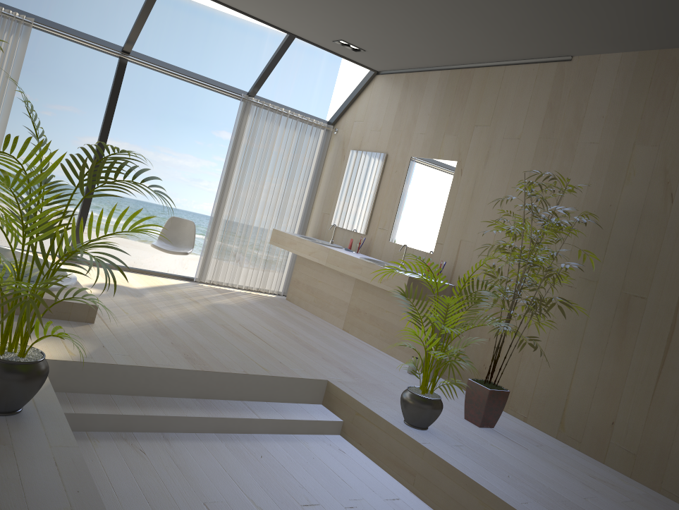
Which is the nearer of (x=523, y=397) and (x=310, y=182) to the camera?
(x=523, y=397)

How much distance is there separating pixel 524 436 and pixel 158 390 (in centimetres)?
239

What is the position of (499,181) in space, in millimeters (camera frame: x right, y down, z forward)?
(1327, -609, 5149)

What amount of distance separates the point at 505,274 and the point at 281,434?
2.20m

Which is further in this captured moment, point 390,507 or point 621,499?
point 621,499

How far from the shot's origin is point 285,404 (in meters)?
4.12

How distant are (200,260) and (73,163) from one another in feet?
33.9

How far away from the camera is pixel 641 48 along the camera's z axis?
4246mm

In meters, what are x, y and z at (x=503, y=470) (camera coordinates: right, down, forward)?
(0.89, 1.16, 3.45)

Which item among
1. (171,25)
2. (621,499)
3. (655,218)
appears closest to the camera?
(621,499)

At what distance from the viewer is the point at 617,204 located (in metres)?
4.27

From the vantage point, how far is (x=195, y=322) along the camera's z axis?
16.3 ft

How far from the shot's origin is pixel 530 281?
4.10 meters

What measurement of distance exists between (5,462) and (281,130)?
522cm

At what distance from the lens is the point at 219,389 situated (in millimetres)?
3864

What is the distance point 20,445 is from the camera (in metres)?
2.33

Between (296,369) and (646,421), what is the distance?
88.2 inches

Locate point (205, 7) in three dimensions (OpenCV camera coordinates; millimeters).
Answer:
(-3515, -6486, 16024)

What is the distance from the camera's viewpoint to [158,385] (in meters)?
3.64

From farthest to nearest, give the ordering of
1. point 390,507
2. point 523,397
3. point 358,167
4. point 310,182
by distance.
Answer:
point 310,182 > point 358,167 > point 523,397 > point 390,507

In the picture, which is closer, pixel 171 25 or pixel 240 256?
pixel 240 256

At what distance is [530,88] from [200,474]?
3.84m

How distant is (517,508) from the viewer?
297cm
